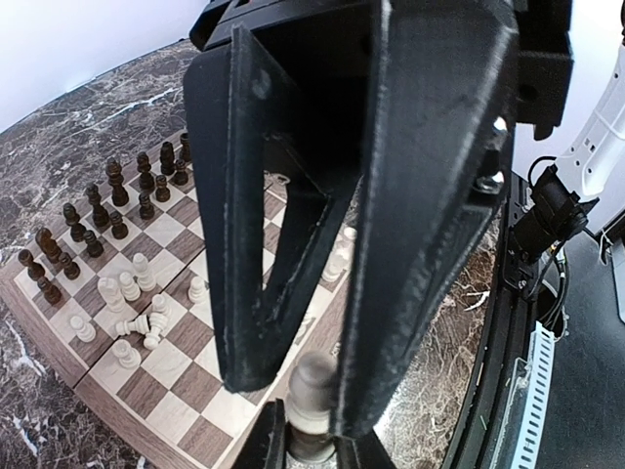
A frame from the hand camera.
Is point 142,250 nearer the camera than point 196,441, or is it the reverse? Point 196,441.
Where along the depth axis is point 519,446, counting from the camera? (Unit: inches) Approx. 10.2 in.
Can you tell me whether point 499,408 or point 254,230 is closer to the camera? Point 254,230.
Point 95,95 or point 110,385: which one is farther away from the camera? Point 95,95.
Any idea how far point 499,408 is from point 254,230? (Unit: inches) Approx. 14.3 in.
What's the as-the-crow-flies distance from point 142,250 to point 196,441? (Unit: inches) Approx. 6.7 in.
